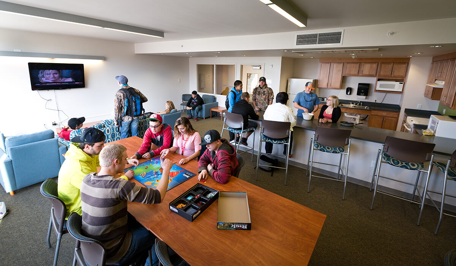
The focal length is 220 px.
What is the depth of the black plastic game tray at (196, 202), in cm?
168.4
